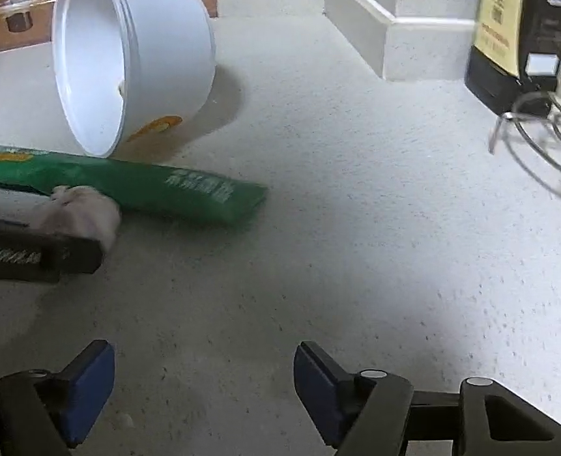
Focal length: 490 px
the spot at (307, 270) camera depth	20.4 cm
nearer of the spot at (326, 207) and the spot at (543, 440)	the spot at (543, 440)
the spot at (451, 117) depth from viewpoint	29.8 cm
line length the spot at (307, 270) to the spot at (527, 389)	10.5 cm
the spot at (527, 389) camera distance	16.7 cm
